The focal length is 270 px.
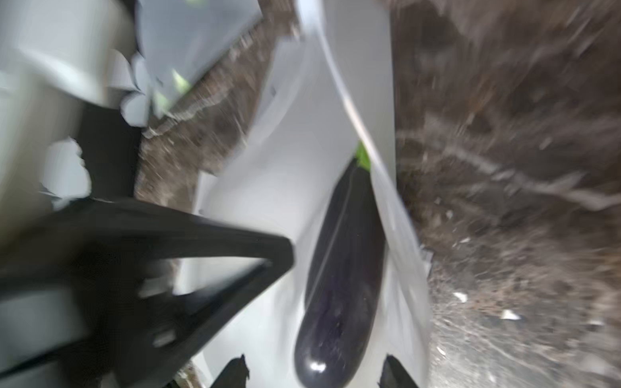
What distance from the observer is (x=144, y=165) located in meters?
0.518

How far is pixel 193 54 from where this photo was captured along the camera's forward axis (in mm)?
387

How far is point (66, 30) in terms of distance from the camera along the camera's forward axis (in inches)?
2.83

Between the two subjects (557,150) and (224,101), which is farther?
(224,101)

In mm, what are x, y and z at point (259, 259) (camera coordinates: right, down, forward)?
(-24, 29, 121)

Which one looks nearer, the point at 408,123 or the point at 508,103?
the point at 508,103

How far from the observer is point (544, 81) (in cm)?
17.3

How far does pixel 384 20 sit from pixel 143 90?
1.779ft

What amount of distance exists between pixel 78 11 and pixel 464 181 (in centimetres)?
20.9

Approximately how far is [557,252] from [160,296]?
21.0cm

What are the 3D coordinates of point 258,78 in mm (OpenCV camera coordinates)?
(-65, -131, 343)

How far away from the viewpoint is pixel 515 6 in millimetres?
189

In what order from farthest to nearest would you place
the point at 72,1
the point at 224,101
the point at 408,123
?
the point at 224,101, the point at 408,123, the point at 72,1

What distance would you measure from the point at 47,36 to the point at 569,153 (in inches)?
9.33

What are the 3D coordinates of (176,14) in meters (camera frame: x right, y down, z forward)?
(-0.183, -0.227, 0.383)

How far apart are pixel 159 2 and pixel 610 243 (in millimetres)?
528

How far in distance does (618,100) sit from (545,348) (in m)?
0.135

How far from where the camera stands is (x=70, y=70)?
74 mm

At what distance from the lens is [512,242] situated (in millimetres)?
169

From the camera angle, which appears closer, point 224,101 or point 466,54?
point 466,54

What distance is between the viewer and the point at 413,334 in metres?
0.194

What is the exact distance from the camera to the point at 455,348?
17.8 cm

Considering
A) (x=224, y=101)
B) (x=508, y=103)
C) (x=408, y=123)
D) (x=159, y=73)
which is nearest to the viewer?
(x=508, y=103)
